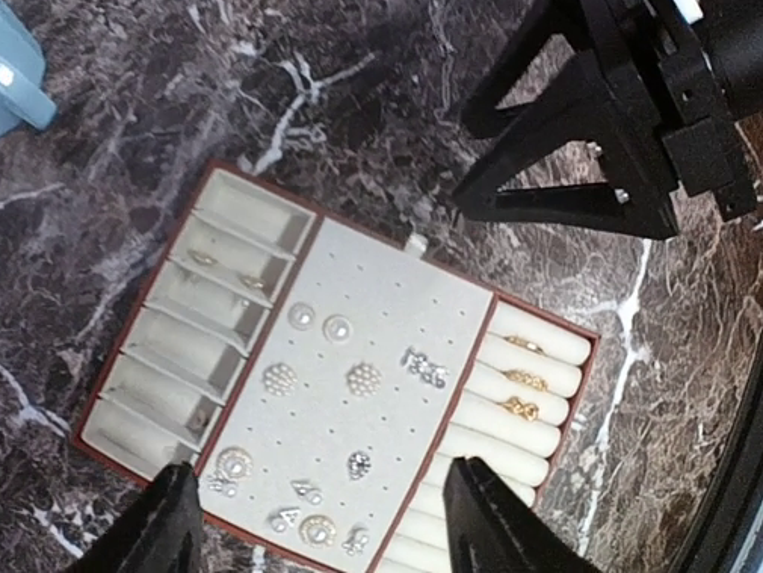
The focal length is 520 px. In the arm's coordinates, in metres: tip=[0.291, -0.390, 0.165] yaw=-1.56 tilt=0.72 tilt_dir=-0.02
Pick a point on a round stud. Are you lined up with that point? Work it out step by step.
Round stud: at (336, 327)
Spot straight below the gripper: (317, 423)
Offset right in the image ≈ 0.008 m
Offset up in the image ≈ 0.043 m
Image right, in the arm's axes = (cos(yaw), sin(yaw)) = (cos(-1.56), sin(-1.56)) = (0.011, -1.000)
Image up, in the arm's axes = (-sin(yaw), cos(yaw)) = (1.000, 0.011)
Move = offset right * image right + offset up * image up = 0.008 * (0.011, -1.000) + 0.043 * (1.000, 0.011) = (0.043, -0.008) m
New position = tip + move = (0.291, -0.390) + (0.043, -0.008) = (0.334, -0.398) m
Length of the move = sqrt(0.043^2 + (-0.008)^2) = 0.044 m
Lined up (within 0.02 m)? 0.044 >= 0.02, so no
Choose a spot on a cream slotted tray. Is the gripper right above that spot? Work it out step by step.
Cream slotted tray: at (292, 346)
Spot straight below the gripper: (317, 423)
Offset right in the image ≈ -0.011 m
Offset up in the image ≈ 0.034 m
Image right, in the arm's axes = (cos(yaw), sin(yaw)) = (cos(-1.56), sin(-1.56)) = (0.011, -1.000)
Image up, in the arm's axes = (-sin(yaw), cos(yaw)) = (1.000, 0.011)
Move = offset right * image right + offset up * image up = -0.011 * (0.011, -1.000) + 0.034 * (1.000, 0.011) = (0.034, 0.011) m
New position = tip + move = (0.291, -0.390) + (0.034, 0.011) = (0.325, -0.379) m
Length of the move = sqrt(0.034^2 + 0.011^2) = 0.036 m
Lined up (within 0.02 m)? 0.036 >= 0.02, so no
